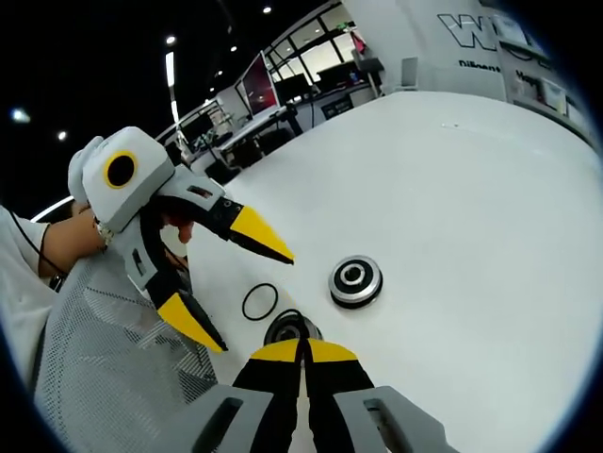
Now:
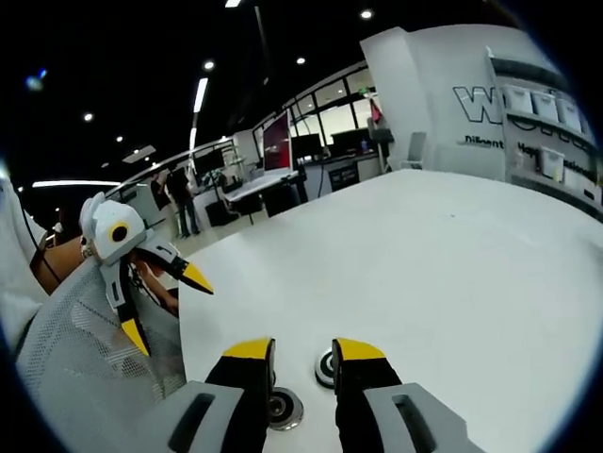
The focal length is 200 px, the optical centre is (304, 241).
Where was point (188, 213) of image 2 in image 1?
hidden
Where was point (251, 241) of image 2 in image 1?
[251, 180]
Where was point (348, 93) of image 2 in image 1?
[326, 31]
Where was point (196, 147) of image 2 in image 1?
[181, 118]
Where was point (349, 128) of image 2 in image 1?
[334, 64]
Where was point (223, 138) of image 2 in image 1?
[207, 101]
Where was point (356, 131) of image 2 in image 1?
[342, 65]
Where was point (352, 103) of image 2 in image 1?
[333, 39]
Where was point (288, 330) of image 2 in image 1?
[297, 253]
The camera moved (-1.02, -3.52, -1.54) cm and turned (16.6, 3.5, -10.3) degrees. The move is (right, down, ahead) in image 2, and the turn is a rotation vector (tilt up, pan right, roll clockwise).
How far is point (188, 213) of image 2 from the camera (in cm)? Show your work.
Match in image 1: hidden, so can't triangulate
Estimated depth ≈ 343.9 cm
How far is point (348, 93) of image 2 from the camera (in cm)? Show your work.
Match in image 1: (326, 31)
Lens distortion: too large to triangulate
Estimated depth ≈ 275.8 cm
